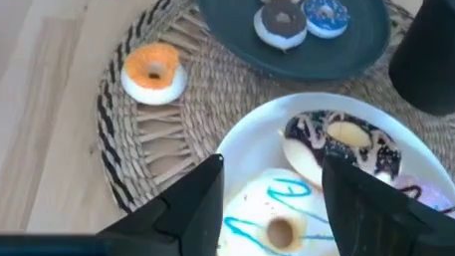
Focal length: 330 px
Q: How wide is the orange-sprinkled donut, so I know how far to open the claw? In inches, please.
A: Approx. 1.8 in
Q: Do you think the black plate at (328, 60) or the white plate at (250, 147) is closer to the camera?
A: The white plate
